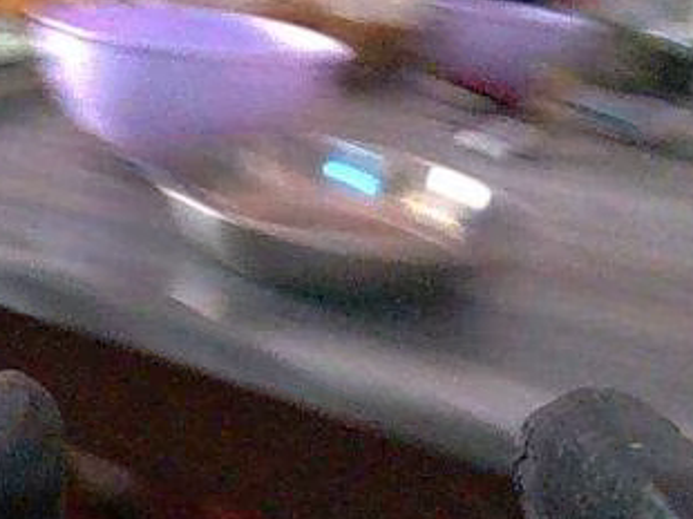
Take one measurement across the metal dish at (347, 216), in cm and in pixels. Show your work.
True size ≈ 12.9 cm
Edge pixels: (163, 191), (478, 235)
Size in the image = √((478 - 163)² + (235 - 191)²) = 318 px
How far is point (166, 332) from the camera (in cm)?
28.9
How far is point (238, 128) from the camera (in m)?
0.368
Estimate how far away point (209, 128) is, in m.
0.369
